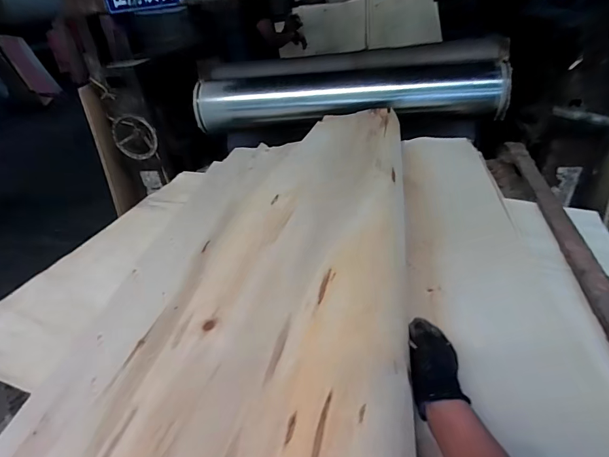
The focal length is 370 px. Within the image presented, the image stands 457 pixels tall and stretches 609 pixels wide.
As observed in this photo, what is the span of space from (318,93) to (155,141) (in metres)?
0.59

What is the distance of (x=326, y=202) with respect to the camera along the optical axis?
67.6 cm

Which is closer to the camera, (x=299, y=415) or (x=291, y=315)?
(x=299, y=415)

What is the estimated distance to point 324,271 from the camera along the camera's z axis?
53.9 cm

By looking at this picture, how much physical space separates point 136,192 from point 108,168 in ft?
0.46

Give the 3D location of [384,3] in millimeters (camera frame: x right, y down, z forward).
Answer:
(486, -1372, 2276)

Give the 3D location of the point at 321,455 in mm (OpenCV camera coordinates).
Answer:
(15, 207, 340)

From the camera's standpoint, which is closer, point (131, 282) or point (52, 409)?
point (52, 409)

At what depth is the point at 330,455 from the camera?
0.34 m

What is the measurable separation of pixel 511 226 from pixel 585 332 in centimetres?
28.0

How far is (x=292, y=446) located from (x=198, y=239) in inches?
25.52

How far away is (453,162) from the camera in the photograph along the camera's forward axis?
3.460 ft

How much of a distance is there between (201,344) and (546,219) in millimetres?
826

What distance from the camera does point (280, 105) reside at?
1.36 metres

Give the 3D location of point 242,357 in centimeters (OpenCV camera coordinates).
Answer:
(-7.6, 15.6, 45.0)

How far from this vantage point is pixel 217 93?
53.65 inches

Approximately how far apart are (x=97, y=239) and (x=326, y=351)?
78.8 centimetres

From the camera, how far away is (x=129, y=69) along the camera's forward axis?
116.0cm

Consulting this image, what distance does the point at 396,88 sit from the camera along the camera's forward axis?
1.25 m

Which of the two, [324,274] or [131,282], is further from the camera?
[131,282]

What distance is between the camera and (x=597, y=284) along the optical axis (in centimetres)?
69.8

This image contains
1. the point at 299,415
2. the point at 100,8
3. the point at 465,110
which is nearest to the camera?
the point at 299,415

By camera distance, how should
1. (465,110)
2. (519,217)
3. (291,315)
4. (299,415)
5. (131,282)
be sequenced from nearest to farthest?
(299,415) → (291,315) → (131,282) → (519,217) → (465,110)
